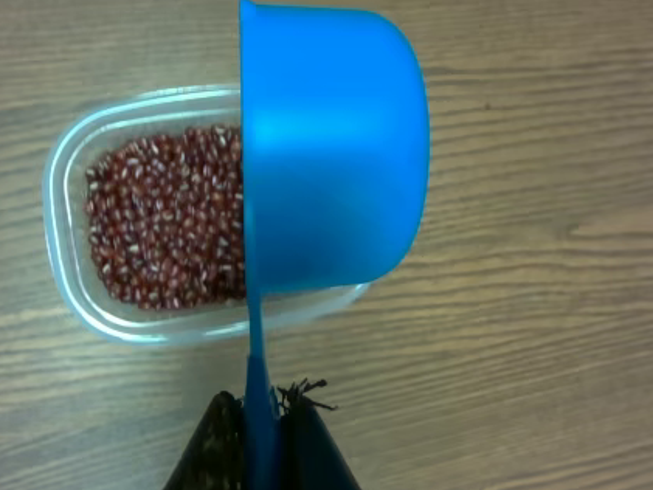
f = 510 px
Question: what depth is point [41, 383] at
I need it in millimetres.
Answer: I'd say 277 millimetres.

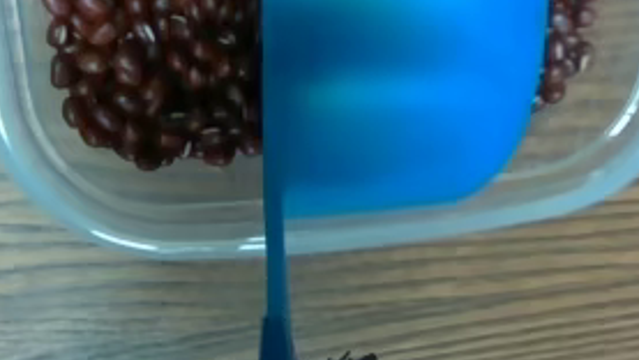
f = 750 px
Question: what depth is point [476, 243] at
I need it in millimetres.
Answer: I'd say 255 millimetres.

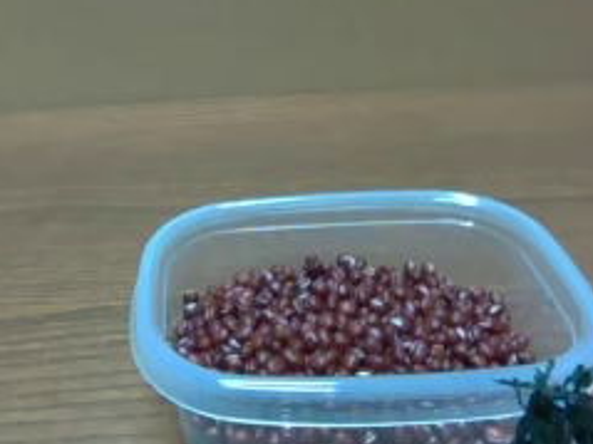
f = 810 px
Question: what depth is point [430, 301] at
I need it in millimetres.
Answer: I'd say 340 millimetres.

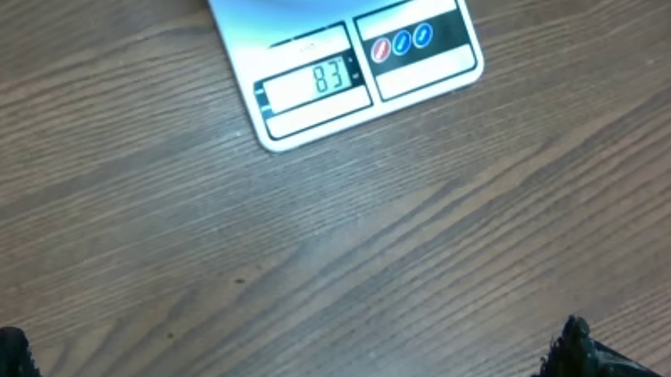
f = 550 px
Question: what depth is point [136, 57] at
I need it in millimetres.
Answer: I'd say 336 millimetres.

